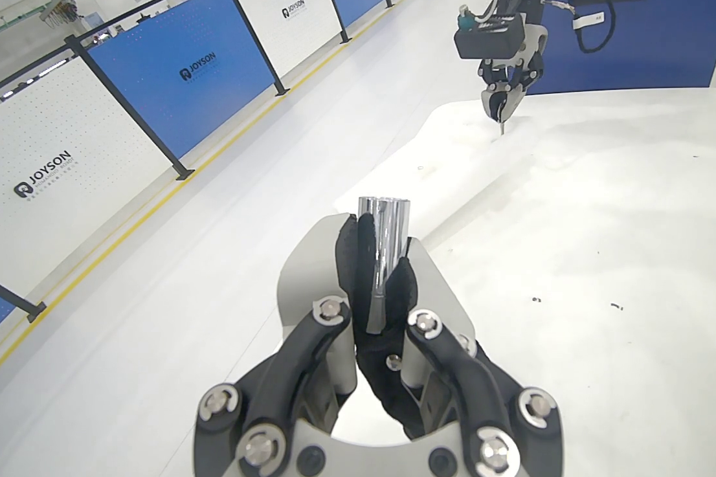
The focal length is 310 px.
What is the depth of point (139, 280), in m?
1.83
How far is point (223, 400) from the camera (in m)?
0.07
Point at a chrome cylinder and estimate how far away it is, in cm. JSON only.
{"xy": [389, 213], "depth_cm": 12.0}
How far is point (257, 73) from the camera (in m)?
3.12
